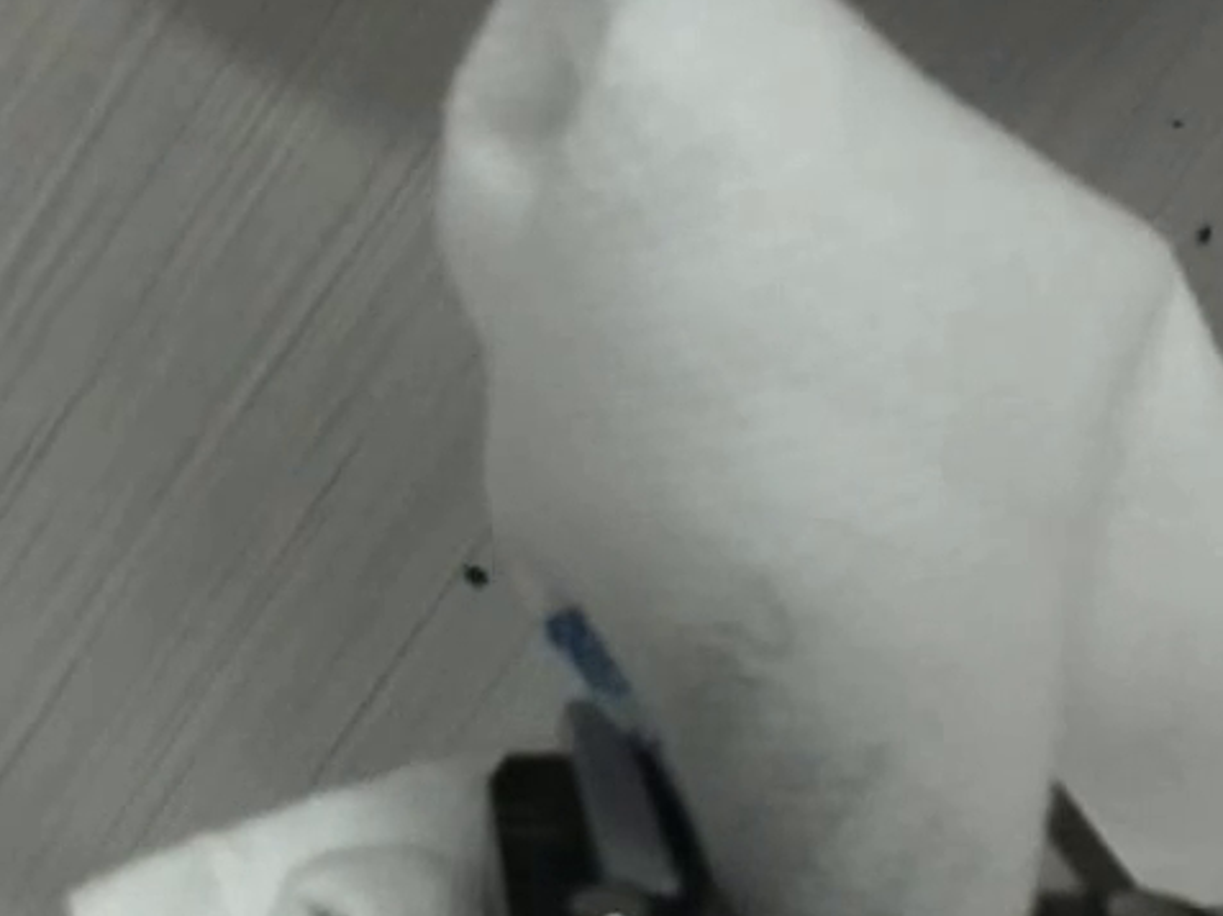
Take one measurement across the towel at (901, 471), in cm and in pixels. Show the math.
True size: about 5.8 cm
Opposite edges: (589, 671), (1187, 288)
Apparent size = sqrt((1187 - 589)^2 + (671 - 288)^2) = 710 px
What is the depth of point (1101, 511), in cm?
14.7
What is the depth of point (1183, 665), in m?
0.156
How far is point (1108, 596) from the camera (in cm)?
15.2
